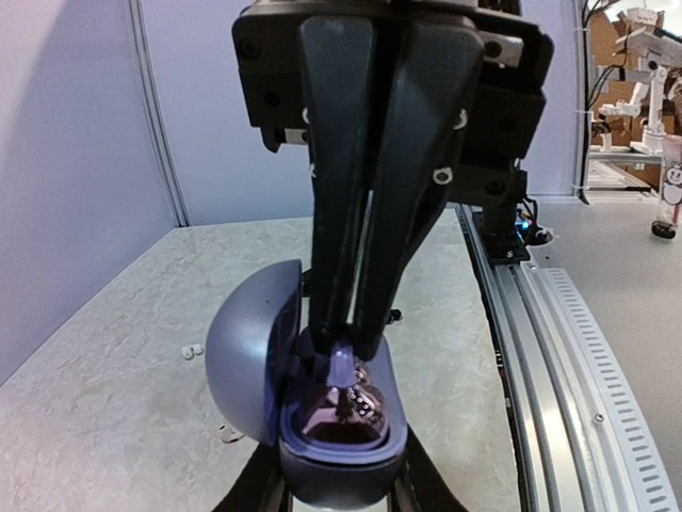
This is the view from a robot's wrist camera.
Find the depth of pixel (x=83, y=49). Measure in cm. 57.0 centimetres.
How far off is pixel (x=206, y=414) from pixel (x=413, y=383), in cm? 22.0 centimetres.
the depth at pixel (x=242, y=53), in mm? 99 millimetres.
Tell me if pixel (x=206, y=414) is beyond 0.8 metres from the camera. No.
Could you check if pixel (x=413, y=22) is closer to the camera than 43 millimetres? No.
